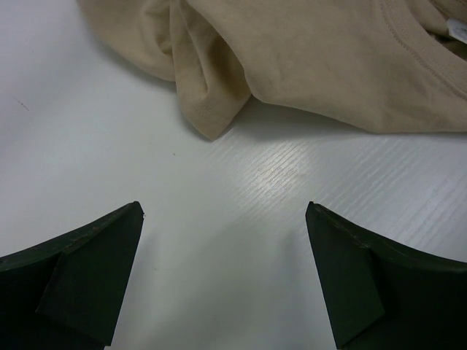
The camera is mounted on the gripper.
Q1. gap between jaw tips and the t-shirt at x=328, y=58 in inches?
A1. 4.5 inches.

